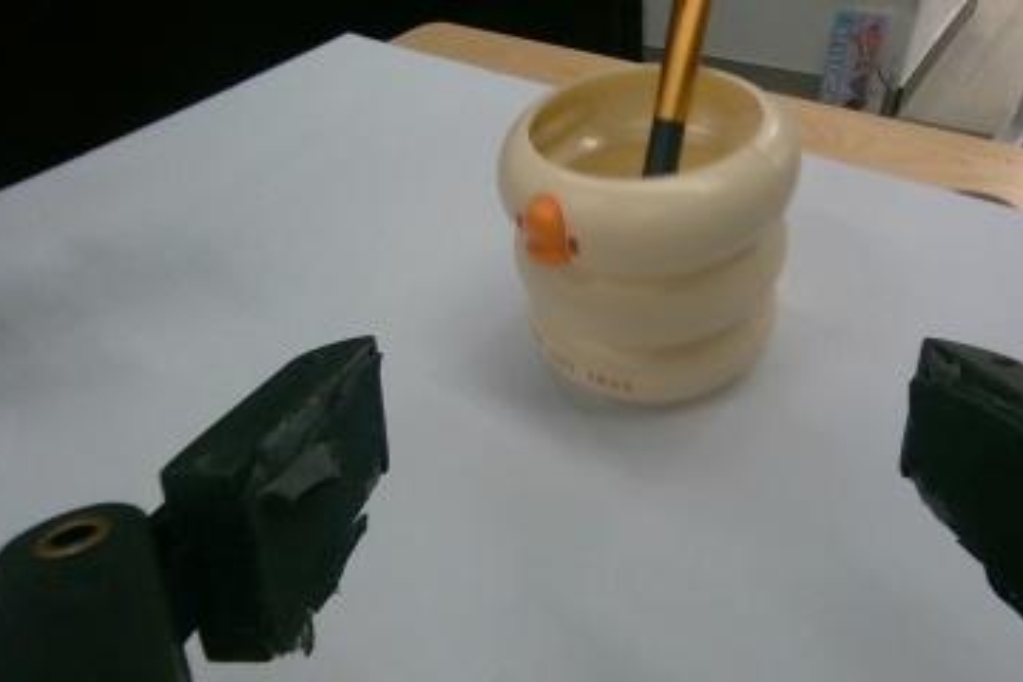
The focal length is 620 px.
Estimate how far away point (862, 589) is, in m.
0.189
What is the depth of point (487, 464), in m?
0.235
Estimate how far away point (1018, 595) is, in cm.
7.4
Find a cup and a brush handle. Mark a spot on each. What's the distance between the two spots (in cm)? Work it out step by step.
Cup: at (649, 242), depth ≈ 18.1 cm
Brush handle: at (674, 86), depth ≈ 19.7 cm
Offset in the image plane ≈ 5.3 cm
Depth offset = 19.7 - 18.1 = 1.6 cm
Total distance = √(offset in the image plane² + depth offset²) = √(5.3² + 1.6²) = 5.5 cm
